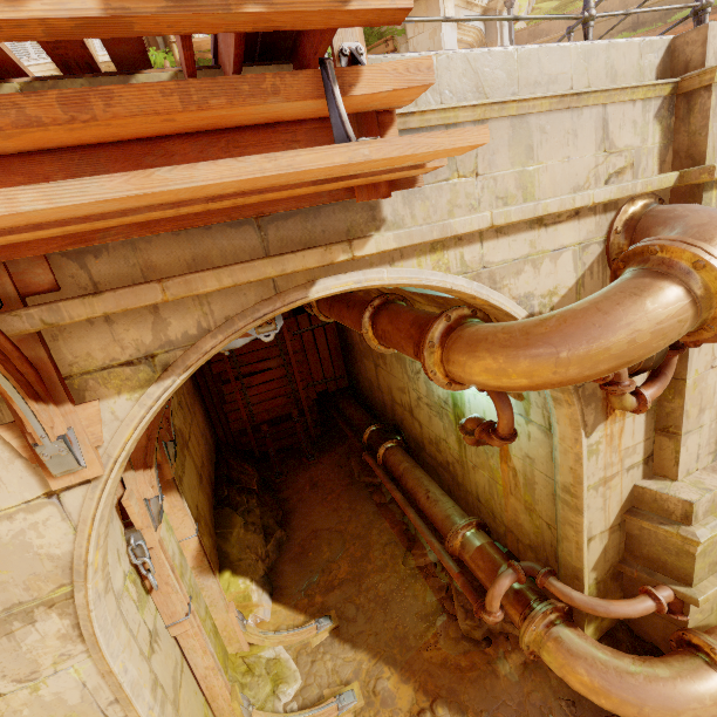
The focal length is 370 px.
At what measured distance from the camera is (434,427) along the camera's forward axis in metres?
6.71

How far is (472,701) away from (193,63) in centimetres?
638

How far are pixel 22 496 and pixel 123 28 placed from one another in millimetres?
2273

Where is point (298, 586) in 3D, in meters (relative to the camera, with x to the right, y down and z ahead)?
(-1.05, 4.00, 6.55)

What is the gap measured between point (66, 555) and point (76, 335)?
4.34 feet

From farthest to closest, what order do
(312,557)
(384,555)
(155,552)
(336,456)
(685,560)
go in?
(336,456) → (312,557) → (384,555) → (685,560) → (155,552)

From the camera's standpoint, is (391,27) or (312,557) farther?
(391,27)

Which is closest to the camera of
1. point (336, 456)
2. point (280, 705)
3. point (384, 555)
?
point (280, 705)

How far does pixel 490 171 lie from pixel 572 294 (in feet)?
4.06

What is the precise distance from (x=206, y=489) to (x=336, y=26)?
7404mm

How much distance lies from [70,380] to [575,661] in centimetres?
502

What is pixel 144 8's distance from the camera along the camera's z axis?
1194mm

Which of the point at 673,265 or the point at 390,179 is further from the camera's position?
the point at 673,265

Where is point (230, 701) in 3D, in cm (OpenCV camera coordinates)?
(-141, 377, 411)

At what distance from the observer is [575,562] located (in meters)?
3.97

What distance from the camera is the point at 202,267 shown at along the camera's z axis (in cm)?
210

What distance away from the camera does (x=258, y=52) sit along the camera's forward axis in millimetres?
2066

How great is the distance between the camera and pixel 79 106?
138 centimetres

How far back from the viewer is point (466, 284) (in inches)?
105

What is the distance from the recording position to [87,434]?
208 cm

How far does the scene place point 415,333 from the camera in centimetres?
348

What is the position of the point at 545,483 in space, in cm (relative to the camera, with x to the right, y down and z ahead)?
(213, 142, 423)

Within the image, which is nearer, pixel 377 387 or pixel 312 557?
pixel 312 557
